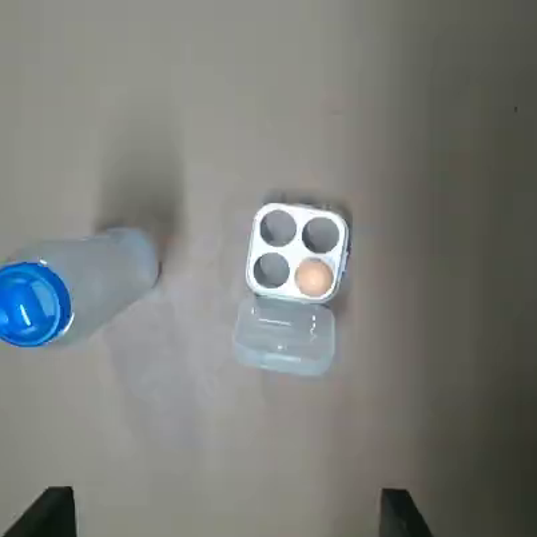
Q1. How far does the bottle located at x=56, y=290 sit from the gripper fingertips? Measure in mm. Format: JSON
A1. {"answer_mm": 278}

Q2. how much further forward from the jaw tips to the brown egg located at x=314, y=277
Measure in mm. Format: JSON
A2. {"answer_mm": 415}

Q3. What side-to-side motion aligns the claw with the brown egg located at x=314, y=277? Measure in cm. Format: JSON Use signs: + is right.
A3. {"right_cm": 6.1}

